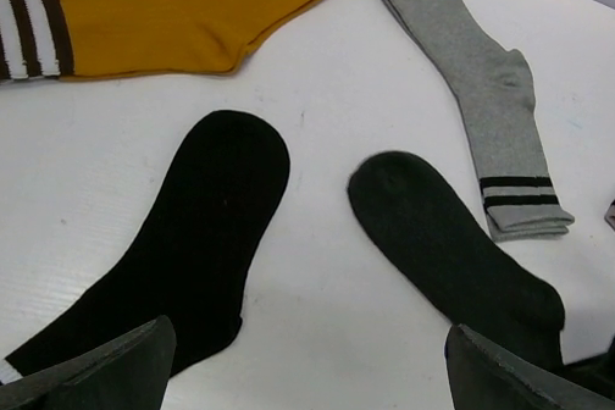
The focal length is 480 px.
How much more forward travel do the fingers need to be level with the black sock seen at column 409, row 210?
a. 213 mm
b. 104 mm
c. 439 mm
a. 213 mm
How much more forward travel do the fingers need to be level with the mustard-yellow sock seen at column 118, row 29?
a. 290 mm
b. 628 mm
a. 290 mm
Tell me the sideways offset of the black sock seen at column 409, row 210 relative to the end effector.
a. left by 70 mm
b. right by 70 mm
b. right by 70 mm
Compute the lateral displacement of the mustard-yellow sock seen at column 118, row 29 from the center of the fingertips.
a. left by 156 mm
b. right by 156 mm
a. left by 156 mm
